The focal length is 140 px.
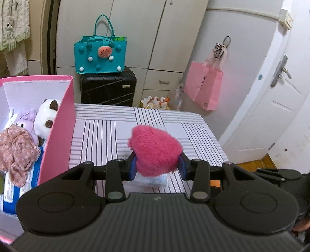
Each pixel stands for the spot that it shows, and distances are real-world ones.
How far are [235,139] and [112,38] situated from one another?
1054 mm

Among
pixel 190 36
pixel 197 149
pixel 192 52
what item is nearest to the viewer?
pixel 197 149

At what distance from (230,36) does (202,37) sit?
1.038 ft

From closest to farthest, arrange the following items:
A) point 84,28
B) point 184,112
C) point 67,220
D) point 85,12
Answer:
point 67,220, point 184,112, point 85,12, point 84,28

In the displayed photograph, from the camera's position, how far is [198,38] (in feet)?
3.44

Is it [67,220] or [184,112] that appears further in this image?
[184,112]

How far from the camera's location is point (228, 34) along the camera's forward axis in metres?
0.75

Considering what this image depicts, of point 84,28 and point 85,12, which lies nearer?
point 85,12

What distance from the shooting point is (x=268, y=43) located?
1.583 ft

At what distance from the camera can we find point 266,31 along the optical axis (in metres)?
0.48

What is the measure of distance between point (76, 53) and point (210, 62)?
2.760ft

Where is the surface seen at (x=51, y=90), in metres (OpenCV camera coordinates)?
(-0.219, -0.061, 0.238)

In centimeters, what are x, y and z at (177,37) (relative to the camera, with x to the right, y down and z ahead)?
(16.0, -63.2, 97.4)

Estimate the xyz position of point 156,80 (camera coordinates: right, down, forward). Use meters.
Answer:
(-0.006, -0.327, 1.186)

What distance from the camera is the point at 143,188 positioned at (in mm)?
230

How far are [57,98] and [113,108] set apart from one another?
0.16 meters

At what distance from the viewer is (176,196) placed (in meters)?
0.06

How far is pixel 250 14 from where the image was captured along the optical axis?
54.2cm

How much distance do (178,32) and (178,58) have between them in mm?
230

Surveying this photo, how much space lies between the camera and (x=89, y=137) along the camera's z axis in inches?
11.06

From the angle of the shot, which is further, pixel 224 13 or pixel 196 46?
pixel 196 46

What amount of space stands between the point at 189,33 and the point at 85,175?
46.62 inches

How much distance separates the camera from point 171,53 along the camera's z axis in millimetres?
1062
